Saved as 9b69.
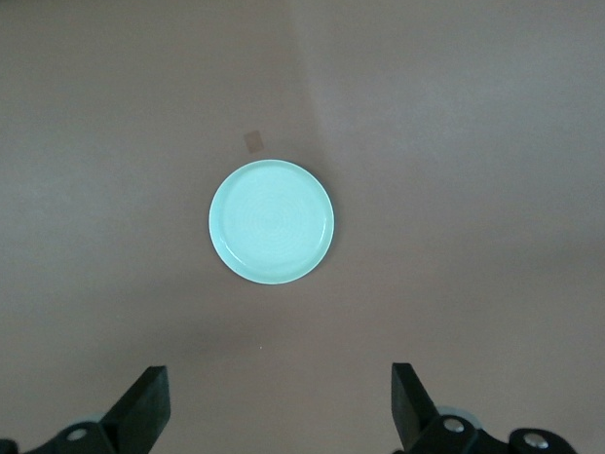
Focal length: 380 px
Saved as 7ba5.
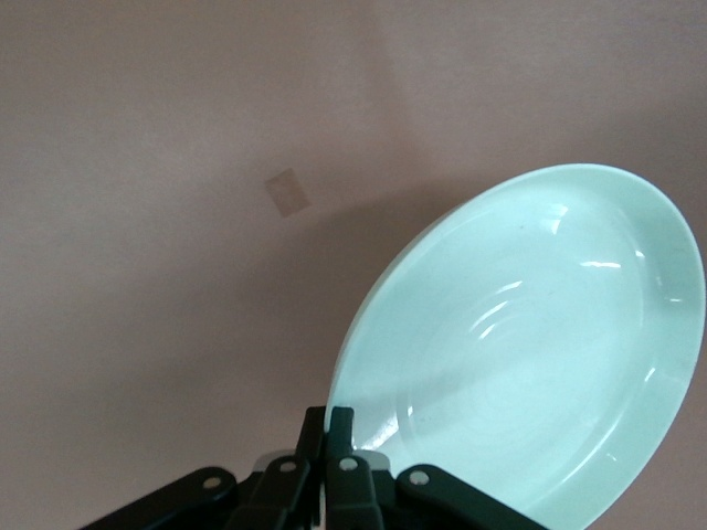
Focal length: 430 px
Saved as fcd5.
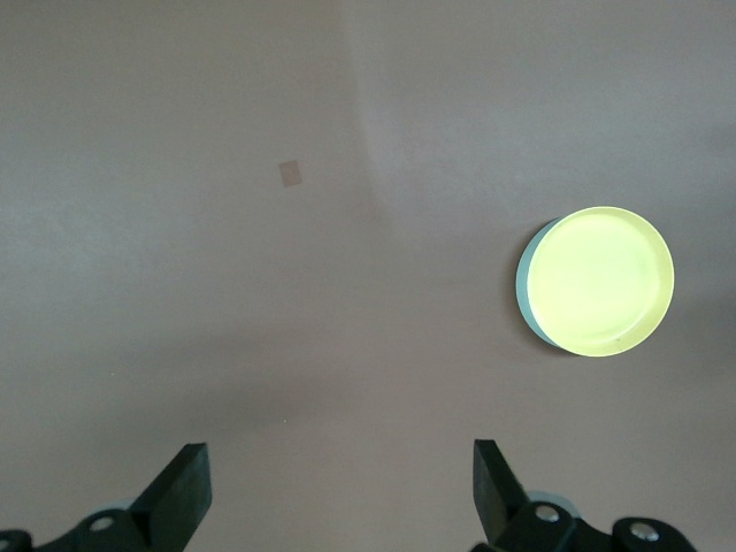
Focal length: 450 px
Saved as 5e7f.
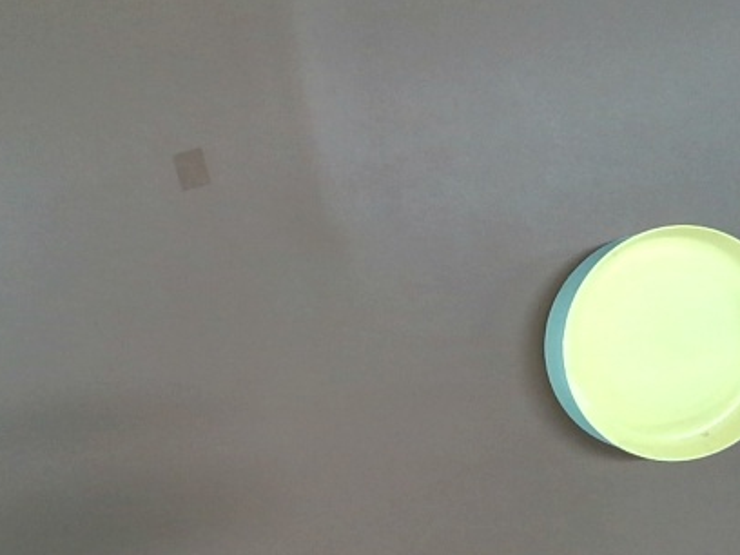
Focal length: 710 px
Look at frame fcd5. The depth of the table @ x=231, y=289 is 564 millimetres.
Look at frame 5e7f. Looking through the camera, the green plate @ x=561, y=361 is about 565 millimetres away.
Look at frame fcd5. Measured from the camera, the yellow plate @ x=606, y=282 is 569 millimetres away.
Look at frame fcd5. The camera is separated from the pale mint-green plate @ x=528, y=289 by 551 millimetres.
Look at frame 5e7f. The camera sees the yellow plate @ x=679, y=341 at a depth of 591 millimetres.
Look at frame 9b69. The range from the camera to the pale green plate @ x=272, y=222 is 574 millimetres.
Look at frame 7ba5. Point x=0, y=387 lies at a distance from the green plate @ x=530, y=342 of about 480 millimetres.
